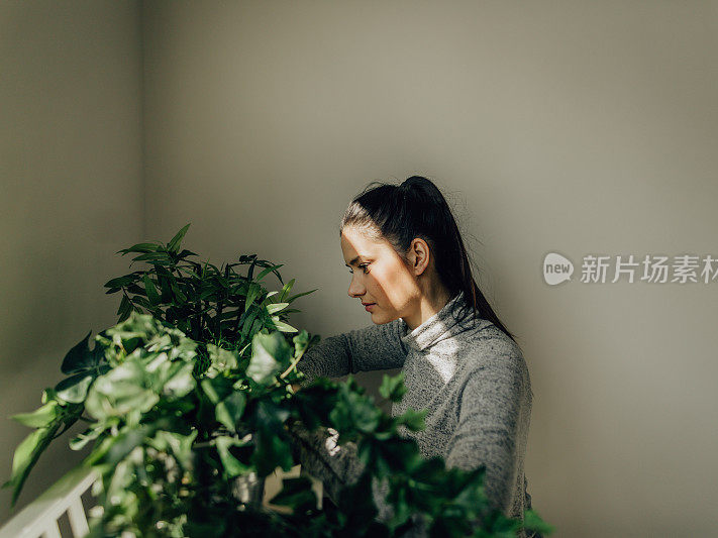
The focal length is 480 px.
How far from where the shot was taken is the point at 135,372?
0.63 metres

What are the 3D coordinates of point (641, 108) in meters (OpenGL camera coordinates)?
(0.85, 0.49, -1.43)

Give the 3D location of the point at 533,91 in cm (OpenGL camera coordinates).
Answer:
(53, 54, -143)

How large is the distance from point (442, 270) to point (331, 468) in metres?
0.57

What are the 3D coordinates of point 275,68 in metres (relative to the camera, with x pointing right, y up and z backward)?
(-0.26, 0.61, -1.45)

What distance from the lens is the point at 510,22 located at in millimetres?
1412

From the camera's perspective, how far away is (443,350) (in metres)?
1.20

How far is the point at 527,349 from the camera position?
5.07 ft

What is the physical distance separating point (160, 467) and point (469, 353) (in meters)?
0.73

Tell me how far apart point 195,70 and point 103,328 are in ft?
2.65

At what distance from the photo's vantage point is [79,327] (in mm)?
1183

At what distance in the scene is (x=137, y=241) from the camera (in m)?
1.47

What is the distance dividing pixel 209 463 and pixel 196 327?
0.46 meters

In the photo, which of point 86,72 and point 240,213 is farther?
point 240,213

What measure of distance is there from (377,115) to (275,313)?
28.4 inches

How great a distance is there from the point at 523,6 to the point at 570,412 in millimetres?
1279

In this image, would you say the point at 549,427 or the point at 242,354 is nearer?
the point at 242,354

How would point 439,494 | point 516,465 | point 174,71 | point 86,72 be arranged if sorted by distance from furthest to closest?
point 174,71
point 86,72
point 516,465
point 439,494

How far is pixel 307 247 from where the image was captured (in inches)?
60.3

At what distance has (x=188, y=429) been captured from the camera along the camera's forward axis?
69cm

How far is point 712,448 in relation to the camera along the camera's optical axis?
61.8 inches

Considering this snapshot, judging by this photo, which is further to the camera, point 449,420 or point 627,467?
point 627,467

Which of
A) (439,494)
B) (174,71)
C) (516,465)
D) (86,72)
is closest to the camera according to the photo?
(439,494)
